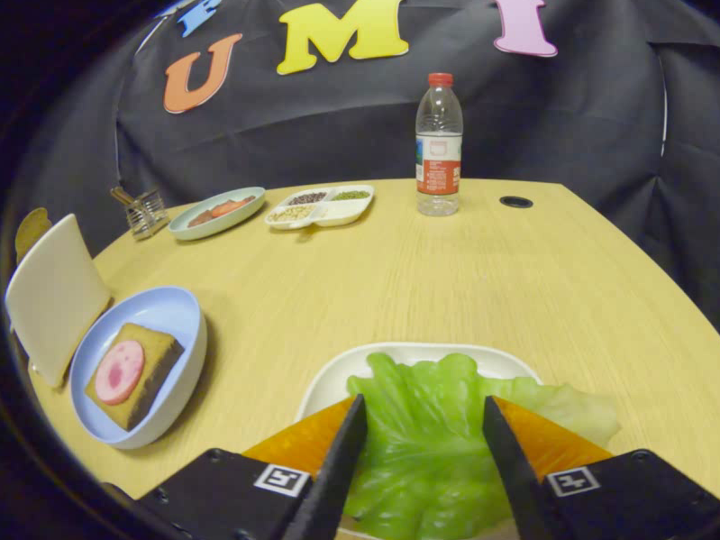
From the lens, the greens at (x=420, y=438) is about 0.118 meters away.
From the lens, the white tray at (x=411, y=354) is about 0.172 meters away.
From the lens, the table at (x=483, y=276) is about 0.253 meters away.
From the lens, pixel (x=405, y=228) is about 0.375 meters away.
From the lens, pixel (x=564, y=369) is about 0.142 meters away.
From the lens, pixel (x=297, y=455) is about 0.084 meters away.
